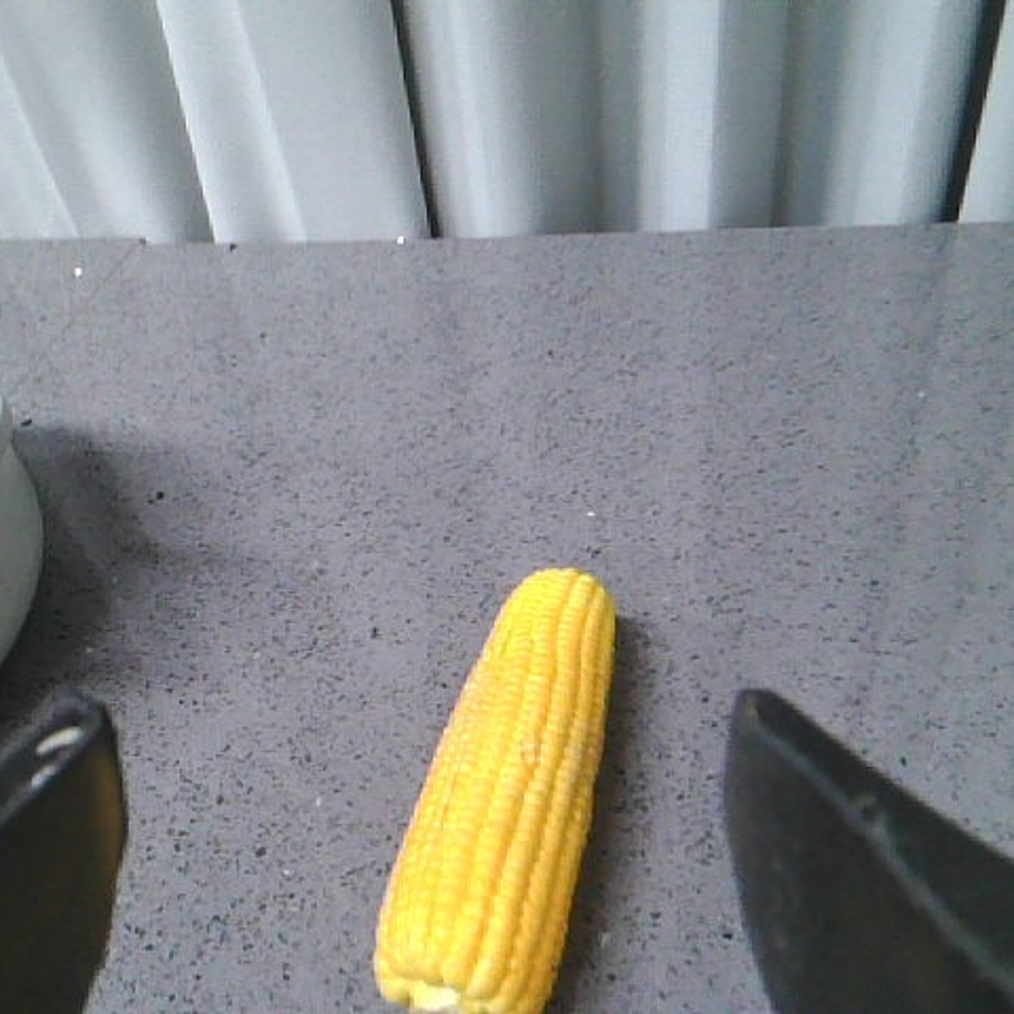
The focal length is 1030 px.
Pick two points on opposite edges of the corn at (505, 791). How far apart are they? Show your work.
True span ≈ 4.9 cm
Edges: (427, 775), (590, 810)
Span in the image = √((590 - 427)² + (810 - 775)²) = 167 px
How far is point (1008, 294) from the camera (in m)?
0.51
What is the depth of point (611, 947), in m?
0.30
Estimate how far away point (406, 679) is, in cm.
39.0
